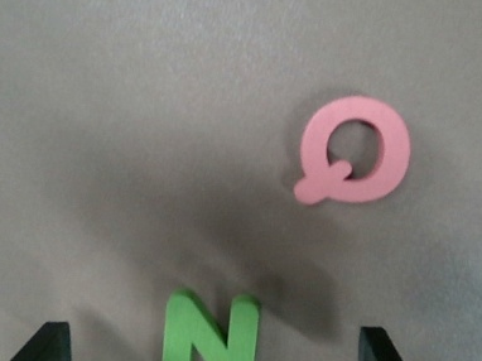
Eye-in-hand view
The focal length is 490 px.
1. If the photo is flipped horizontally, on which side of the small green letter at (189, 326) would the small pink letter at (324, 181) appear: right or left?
left
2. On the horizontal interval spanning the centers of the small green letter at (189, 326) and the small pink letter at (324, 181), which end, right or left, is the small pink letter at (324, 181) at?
right
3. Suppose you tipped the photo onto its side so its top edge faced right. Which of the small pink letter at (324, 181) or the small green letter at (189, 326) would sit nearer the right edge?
the small pink letter
